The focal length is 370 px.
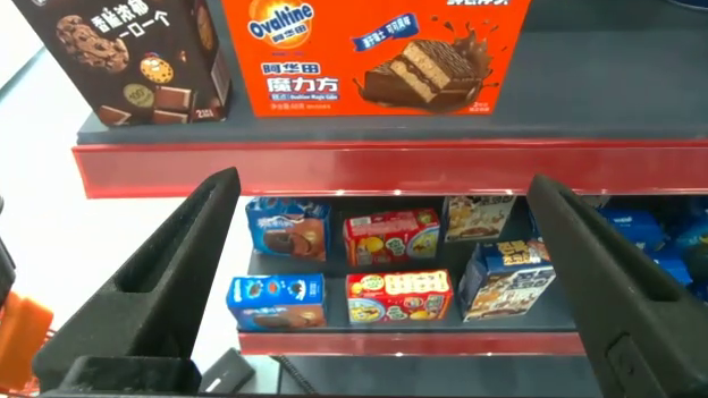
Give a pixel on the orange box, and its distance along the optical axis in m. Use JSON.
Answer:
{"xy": [377, 53], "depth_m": 0.230}

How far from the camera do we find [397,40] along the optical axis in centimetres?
22.4

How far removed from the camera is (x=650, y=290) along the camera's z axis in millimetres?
82

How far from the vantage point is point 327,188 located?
0.892 ft

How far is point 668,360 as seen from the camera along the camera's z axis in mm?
68

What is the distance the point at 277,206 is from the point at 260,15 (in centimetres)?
36.9

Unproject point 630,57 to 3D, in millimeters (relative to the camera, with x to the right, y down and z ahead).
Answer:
(234, -120, 311)

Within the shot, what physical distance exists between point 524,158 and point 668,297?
0.189 m

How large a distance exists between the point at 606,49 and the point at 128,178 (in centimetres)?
40.2

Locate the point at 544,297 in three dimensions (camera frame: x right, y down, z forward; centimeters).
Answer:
(30.7, 15.9, 59.1)

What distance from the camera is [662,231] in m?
0.543

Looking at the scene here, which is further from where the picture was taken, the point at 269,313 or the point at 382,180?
the point at 269,313

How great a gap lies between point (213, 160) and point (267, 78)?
0.068m

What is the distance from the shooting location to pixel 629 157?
0.832ft

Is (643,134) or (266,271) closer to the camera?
(643,134)

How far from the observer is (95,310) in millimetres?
74

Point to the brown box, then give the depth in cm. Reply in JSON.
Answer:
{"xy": [126, 53], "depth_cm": 22.6}

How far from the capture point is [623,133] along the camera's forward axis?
0.825 ft
